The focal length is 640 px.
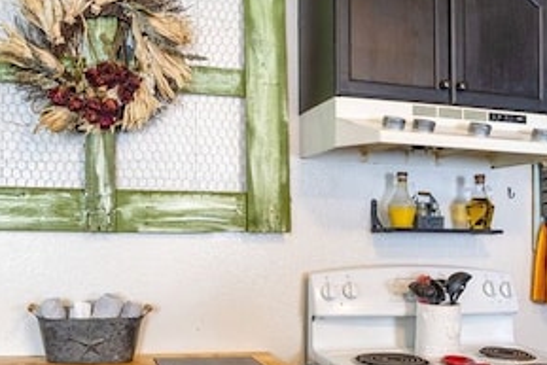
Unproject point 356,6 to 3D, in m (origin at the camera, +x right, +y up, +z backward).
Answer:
(0.25, 0.54, -2.13)

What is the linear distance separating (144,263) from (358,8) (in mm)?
1078

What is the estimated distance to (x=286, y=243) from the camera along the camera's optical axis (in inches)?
90.7

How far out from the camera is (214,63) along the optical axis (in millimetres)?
2267

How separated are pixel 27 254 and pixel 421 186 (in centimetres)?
146

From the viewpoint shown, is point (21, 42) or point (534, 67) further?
point (534, 67)

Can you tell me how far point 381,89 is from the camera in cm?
211

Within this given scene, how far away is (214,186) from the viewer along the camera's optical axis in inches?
87.3

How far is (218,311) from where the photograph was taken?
2.19 metres

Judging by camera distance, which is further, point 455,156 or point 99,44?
point 455,156

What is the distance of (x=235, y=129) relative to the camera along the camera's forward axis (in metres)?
2.26

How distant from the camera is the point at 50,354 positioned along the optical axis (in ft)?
6.12

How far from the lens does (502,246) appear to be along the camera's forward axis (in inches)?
102

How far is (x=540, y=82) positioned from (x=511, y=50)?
15cm

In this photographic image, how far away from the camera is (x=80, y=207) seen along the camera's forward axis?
6.75ft

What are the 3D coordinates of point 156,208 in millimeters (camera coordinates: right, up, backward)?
(-399, -93, -2131)

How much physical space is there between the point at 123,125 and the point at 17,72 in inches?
14.3

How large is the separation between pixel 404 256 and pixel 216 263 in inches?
28.6

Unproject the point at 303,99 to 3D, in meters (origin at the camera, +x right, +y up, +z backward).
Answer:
(0.10, 0.29, -2.33)

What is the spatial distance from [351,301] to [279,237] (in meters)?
0.34
